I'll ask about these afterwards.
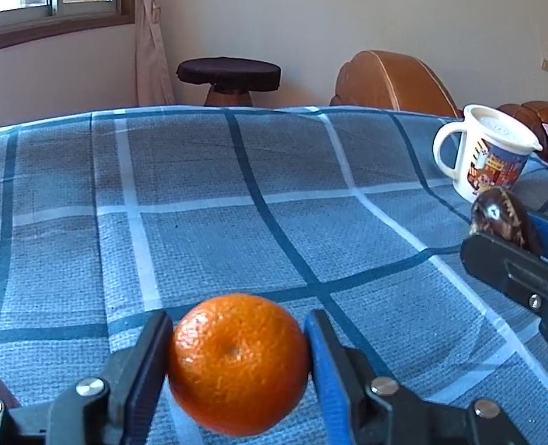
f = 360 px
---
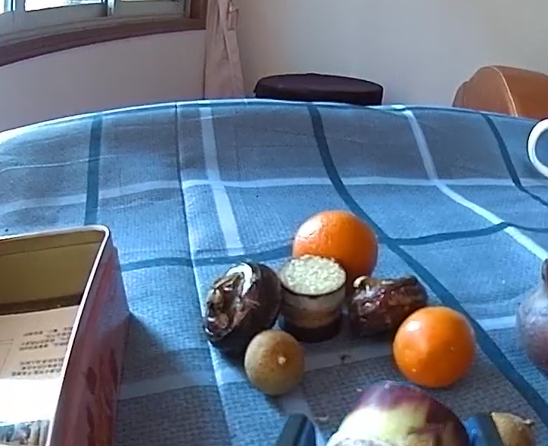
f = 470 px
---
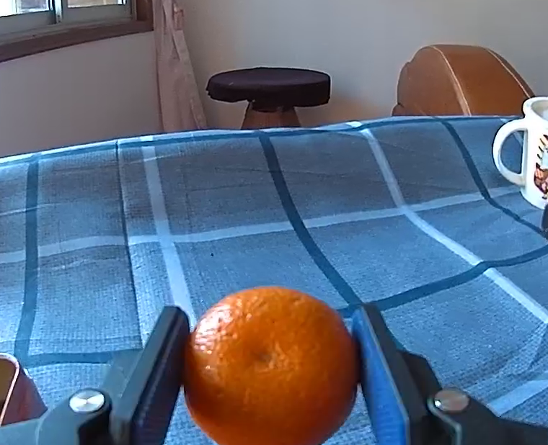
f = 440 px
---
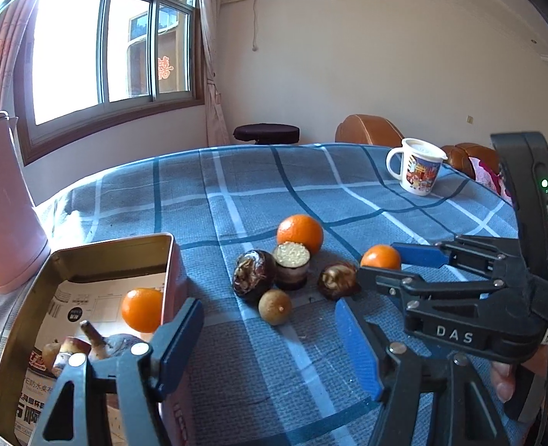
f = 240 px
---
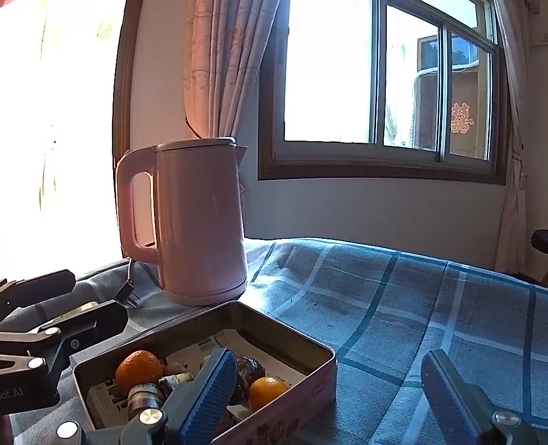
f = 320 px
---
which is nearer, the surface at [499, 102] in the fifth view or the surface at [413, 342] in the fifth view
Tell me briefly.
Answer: The surface at [413, 342] in the fifth view, I think.
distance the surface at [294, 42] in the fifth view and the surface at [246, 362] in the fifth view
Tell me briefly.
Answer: It comes to 1.35 meters.
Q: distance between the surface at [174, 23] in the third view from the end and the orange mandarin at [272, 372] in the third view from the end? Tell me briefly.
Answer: Close to 2.38 meters.
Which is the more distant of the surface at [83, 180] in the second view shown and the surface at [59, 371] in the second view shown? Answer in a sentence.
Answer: The surface at [83, 180] in the second view shown sits farther back.
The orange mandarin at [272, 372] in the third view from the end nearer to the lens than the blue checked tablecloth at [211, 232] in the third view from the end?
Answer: Yes.
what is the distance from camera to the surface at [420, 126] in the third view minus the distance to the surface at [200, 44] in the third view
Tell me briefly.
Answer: Estimated -1.98 meters.
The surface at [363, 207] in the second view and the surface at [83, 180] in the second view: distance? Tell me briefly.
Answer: Somewhere around 0.24 meters.
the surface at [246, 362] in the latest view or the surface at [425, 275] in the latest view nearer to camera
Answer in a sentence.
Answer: The surface at [246, 362] in the latest view is nearer the lens.
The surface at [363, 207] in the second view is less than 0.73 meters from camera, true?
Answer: Yes.
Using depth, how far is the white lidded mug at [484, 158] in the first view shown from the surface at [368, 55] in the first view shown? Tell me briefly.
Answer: 1.25 meters
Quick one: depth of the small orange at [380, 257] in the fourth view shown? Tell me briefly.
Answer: Around 0.17 meters.
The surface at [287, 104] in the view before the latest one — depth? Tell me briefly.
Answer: About 2.26 meters from the camera.
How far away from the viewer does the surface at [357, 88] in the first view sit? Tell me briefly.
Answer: That's 1.57 meters.
